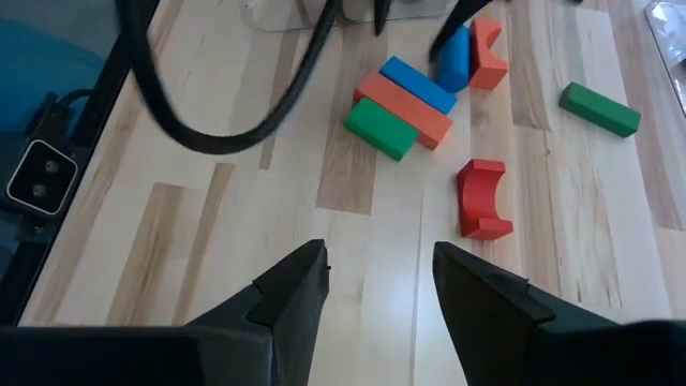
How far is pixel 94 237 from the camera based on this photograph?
256 mm

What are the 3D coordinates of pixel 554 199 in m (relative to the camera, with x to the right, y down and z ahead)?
(0.187, 0.005, 0.314)

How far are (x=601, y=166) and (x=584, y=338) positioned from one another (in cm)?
36.1

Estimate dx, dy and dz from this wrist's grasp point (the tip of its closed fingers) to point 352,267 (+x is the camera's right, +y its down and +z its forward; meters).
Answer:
(-0.008, 0.039, 0.162)

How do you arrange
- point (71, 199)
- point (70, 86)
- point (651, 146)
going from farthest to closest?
1. point (70, 86)
2. point (651, 146)
3. point (71, 199)

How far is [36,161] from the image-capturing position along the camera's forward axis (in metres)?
0.227

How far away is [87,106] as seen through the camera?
0.953 ft

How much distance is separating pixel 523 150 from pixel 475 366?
0.297 meters

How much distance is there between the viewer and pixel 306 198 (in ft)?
0.941

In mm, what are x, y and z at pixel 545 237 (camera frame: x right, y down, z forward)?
(170, 37, 299)

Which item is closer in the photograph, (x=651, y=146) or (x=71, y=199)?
(x=71, y=199)

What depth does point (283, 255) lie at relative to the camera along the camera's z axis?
268 millimetres

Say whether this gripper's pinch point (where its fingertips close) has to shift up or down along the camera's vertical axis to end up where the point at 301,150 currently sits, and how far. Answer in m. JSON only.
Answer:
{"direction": "up", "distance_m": 0.056}

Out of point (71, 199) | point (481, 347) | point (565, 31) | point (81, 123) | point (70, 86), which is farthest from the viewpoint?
point (70, 86)

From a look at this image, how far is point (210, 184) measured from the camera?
0.922 ft

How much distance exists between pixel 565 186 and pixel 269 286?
0.330 m

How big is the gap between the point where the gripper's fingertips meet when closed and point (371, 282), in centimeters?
16.8

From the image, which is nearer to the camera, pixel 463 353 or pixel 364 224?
pixel 463 353

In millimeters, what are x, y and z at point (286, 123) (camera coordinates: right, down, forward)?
(-55, -63, 309)

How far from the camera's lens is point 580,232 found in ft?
1.002

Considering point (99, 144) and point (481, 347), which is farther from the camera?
point (99, 144)

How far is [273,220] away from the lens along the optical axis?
0.909 feet

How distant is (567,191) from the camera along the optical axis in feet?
1.046

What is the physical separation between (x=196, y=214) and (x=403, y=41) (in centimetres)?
26.3

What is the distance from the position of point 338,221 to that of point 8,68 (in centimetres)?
65.6

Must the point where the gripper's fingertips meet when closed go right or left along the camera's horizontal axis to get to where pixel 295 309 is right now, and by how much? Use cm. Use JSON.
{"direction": "left", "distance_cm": 2.2}

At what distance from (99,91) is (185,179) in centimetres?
11.5
